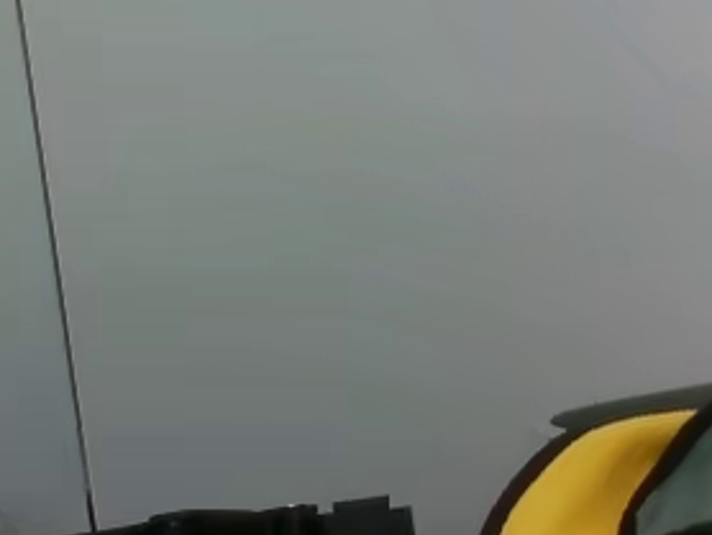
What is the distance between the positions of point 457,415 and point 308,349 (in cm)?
9.3

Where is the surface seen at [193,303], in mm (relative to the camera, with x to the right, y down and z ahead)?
(-86, 19, 818)

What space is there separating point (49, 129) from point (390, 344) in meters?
0.220

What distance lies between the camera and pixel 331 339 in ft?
2.766

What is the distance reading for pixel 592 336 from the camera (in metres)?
0.893

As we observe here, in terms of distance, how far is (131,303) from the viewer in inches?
31.78

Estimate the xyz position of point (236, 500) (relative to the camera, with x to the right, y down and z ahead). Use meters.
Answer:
(-0.063, 0.124, 0.828)

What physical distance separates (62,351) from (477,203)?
24.4 cm

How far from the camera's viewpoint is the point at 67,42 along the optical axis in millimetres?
793

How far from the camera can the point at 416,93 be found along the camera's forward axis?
85.6 cm

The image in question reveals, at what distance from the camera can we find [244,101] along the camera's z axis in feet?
2.706

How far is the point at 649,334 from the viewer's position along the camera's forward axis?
2.965 feet

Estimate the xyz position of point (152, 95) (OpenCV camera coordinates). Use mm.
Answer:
(-107, -91, 809)

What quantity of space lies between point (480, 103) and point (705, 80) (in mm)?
138

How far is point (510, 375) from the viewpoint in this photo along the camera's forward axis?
877mm

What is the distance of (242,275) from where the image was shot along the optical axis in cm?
82.6

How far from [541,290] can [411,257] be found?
3.12 inches

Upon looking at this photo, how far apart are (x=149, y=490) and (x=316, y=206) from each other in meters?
0.176
